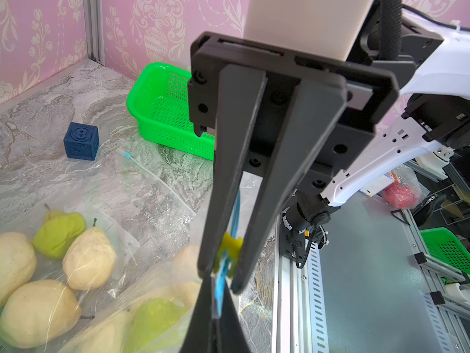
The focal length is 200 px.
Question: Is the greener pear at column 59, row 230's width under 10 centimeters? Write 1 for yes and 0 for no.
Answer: 1

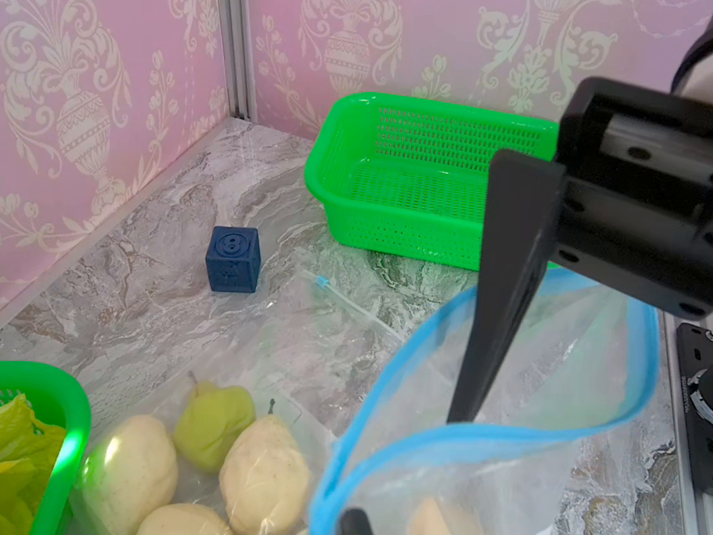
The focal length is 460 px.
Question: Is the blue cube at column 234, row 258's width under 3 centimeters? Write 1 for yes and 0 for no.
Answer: 0

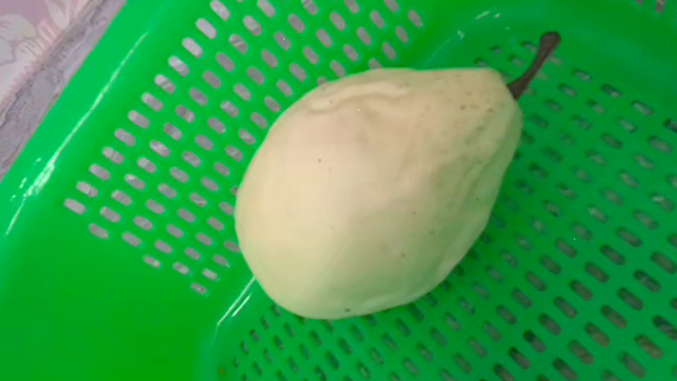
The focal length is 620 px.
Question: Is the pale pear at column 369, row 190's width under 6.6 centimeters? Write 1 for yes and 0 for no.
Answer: 0

